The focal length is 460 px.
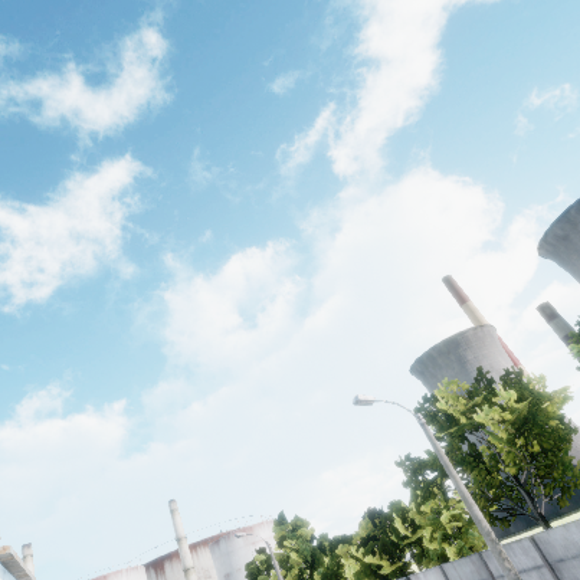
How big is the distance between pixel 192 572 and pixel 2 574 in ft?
239

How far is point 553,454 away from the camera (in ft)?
72.4

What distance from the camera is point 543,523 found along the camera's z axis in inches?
835

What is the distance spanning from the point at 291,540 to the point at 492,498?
24.5 meters

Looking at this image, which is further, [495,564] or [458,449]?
[458,449]

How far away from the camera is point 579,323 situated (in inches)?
672

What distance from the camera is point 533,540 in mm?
16967

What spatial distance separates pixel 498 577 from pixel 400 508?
14.3 metres

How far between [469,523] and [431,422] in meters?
4.76

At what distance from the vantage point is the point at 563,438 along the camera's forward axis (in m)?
22.2

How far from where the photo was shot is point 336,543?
34761mm

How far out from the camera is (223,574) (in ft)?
251

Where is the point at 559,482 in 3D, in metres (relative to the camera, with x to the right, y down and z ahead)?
(10.56, 7.82, 19.70)

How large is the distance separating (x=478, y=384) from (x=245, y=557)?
69256 millimetres

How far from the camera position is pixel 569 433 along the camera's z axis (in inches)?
908

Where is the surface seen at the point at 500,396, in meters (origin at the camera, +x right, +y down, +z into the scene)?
(9.97, 5.28, 23.73)

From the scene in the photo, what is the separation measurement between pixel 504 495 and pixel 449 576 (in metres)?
5.71

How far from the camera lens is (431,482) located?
20682mm

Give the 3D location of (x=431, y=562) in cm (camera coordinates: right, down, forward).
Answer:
(800, 1606, 2772)
